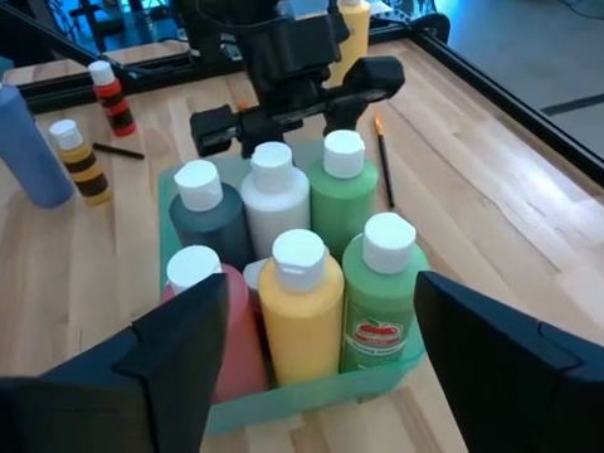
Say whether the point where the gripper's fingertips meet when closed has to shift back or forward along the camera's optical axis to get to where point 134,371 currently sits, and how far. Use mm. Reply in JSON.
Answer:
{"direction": "back", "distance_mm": 51}

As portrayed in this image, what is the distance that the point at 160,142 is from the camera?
563mm

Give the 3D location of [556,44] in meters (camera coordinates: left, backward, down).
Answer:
(-1.575, -2.532, -1.123)

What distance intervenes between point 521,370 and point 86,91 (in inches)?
28.60

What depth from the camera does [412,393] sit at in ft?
1.06

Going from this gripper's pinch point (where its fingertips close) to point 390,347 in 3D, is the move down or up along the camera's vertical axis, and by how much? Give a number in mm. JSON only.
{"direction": "down", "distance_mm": 60}

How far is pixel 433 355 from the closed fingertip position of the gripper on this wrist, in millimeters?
29

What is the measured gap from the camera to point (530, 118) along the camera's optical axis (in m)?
0.54

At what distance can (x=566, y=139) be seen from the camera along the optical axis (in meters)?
0.51

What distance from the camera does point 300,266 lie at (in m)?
0.21

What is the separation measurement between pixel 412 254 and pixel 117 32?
2.81 metres

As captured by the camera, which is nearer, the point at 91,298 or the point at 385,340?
the point at 385,340

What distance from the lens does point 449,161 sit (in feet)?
1.68

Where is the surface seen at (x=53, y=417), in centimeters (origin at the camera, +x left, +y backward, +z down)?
(2.3, -3.7, 1.8)

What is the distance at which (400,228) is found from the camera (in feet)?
0.72

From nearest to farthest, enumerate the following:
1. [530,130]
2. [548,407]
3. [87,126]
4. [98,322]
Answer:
[548,407]
[98,322]
[530,130]
[87,126]

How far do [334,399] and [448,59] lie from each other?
58.8cm

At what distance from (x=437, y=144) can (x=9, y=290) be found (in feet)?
1.69

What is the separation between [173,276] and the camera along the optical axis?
203 mm

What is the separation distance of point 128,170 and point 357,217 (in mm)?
355

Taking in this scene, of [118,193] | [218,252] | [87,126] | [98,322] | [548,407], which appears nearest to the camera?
[548,407]

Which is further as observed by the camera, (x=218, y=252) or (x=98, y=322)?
(x=98, y=322)

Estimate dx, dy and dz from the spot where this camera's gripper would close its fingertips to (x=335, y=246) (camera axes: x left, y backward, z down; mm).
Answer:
(-17, -205, -3)

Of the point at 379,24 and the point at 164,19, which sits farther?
the point at 164,19

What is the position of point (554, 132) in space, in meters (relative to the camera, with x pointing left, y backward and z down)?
(-0.316, -0.516, -0.117)

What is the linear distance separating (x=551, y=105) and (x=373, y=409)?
2286 millimetres

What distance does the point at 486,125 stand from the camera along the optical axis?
559mm
